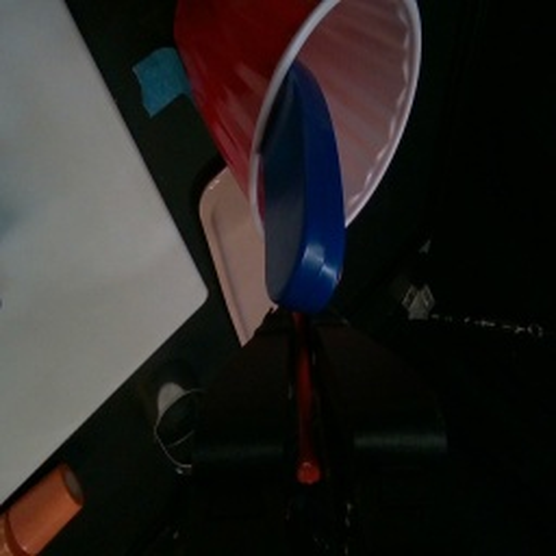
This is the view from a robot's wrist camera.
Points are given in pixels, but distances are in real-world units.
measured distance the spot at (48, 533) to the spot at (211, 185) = 26 cm
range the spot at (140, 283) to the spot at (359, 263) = 33 cm
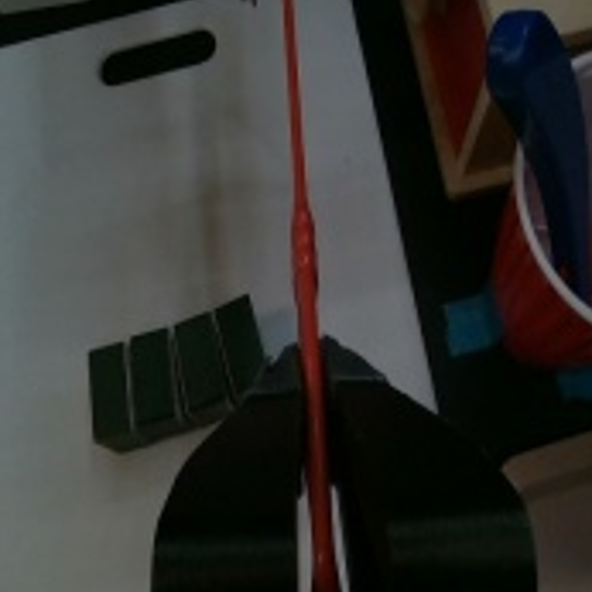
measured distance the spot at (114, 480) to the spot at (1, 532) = 7 cm
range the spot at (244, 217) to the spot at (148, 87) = 10 cm
